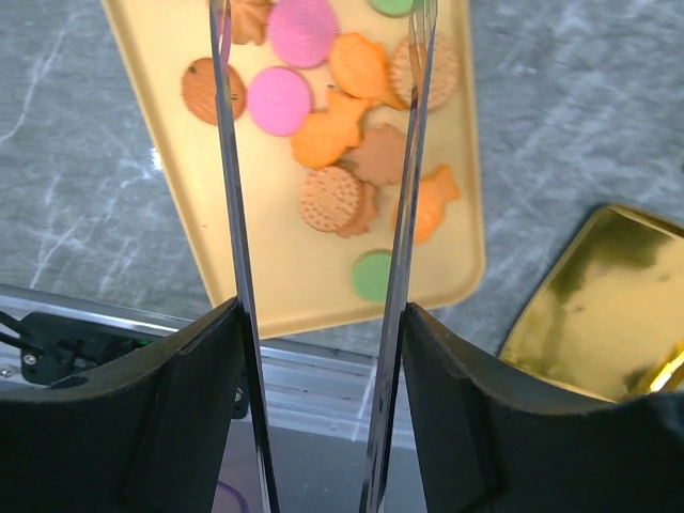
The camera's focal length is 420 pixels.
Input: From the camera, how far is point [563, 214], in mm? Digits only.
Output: 330
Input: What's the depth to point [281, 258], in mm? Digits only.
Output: 335
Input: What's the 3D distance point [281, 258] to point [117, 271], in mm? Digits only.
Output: 137
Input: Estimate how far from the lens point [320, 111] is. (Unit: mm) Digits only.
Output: 289
